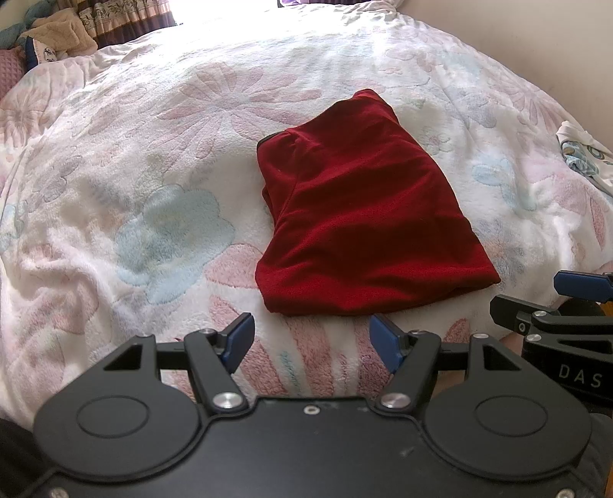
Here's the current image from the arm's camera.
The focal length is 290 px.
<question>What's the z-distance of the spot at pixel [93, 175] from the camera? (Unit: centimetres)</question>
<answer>Roughly 38.9 centimetres</answer>
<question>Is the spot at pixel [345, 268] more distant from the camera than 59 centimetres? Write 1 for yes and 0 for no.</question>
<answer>0</answer>
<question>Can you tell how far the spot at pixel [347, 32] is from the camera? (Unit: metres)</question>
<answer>Roughly 0.789 metres</answer>
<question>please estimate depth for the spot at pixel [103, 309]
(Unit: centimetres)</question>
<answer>Roughly 25.6 centimetres</answer>
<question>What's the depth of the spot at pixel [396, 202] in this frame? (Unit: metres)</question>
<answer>Roughly 0.284 metres</answer>
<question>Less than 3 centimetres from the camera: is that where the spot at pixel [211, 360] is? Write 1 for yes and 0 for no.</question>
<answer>0</answer>
